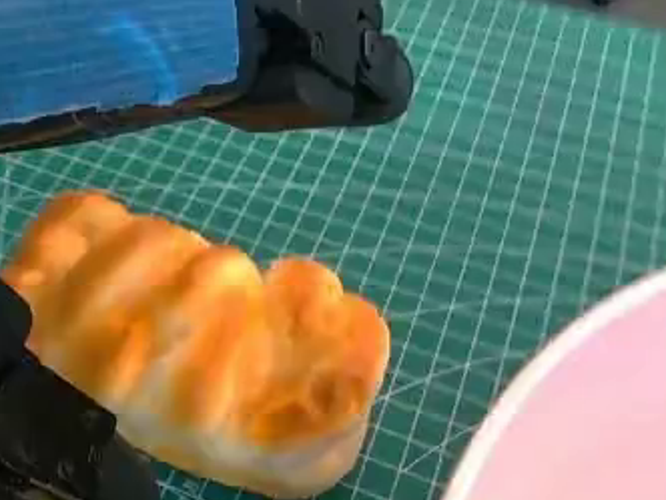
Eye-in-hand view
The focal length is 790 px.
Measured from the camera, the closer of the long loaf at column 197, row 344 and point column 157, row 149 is the long loaf at column 197, row 344.
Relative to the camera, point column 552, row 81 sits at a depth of 32.6 cm.
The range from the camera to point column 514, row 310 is 25.7 cm.
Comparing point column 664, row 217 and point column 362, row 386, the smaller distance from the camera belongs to point column 362, row 386.
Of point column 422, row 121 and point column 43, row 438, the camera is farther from point column 422, row 121.
